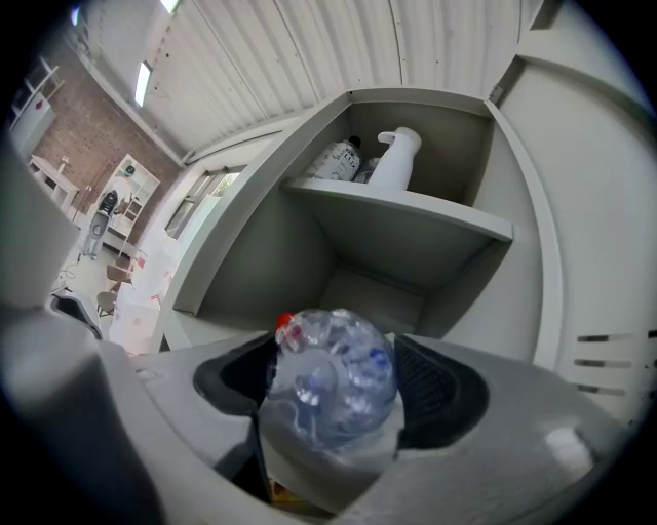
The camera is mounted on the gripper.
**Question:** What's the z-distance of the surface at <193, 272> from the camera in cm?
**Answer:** Approximately 12 centimetres.

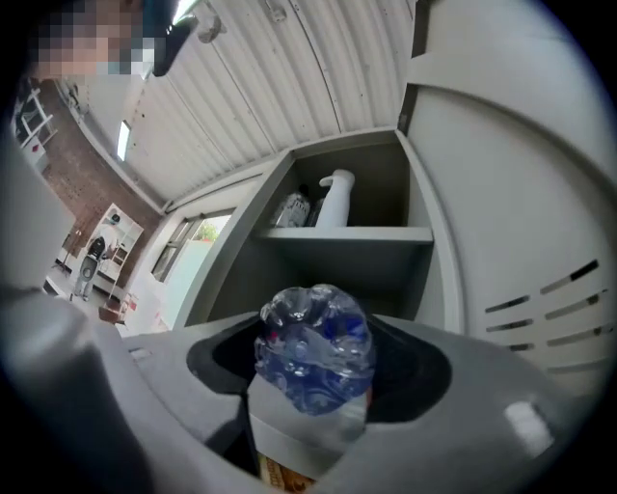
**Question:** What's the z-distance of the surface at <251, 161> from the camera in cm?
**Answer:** Approximately 161 centimetres.

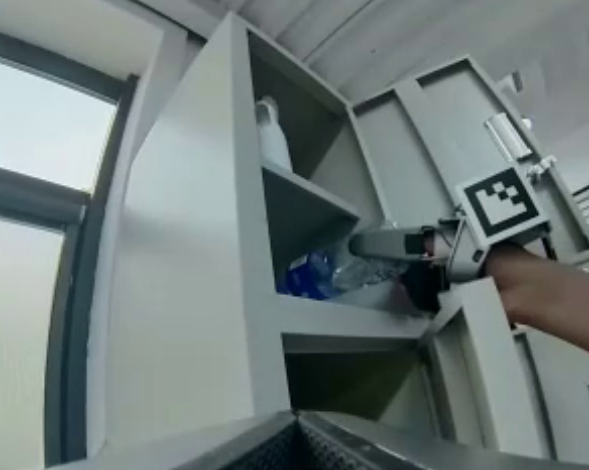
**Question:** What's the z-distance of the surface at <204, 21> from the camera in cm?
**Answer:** Approximately 114 centimetres.

